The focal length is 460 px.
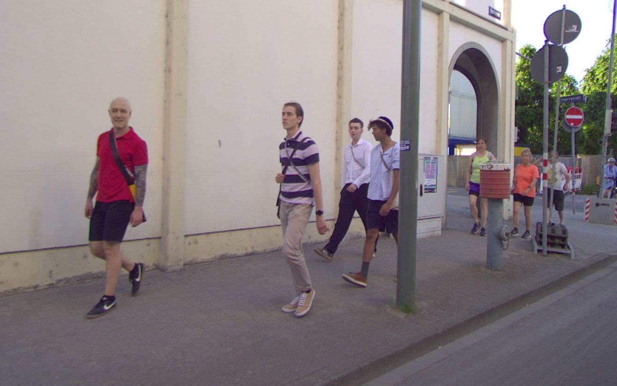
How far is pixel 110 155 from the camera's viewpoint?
4.06 metres

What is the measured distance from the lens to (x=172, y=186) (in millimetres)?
5227

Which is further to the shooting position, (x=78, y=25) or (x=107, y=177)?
(x=78, y=25)

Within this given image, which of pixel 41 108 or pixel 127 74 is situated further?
pixel 127 74

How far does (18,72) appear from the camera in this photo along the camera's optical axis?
4.24m

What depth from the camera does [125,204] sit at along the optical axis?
406 centimetres

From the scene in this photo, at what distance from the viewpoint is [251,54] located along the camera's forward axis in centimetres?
594

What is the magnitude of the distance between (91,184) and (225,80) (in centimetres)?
213

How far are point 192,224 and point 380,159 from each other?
232 centimetres

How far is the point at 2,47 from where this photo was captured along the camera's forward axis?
4.13 m

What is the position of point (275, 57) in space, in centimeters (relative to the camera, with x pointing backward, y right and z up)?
(-619, -44, 178)

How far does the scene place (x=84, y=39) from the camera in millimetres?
4605

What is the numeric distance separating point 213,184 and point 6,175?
7.07 ft

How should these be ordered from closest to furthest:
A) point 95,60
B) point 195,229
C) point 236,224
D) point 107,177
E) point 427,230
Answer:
point 107,177, point 95,60, point 195,229, point 236,224, point 427,230

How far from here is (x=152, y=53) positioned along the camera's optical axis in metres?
5.05

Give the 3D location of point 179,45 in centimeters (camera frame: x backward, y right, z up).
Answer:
(-514, -145, 159)

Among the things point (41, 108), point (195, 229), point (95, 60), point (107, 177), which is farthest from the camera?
point (195, 229)

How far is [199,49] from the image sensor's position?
5.43 meters

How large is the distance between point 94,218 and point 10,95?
52.3 inches

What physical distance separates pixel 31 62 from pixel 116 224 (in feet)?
5.71

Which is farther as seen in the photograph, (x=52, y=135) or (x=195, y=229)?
(x=195, y=229)

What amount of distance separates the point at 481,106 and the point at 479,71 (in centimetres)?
84

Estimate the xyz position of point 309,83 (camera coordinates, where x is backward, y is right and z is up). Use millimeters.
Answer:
(-6623, 17, 1529)
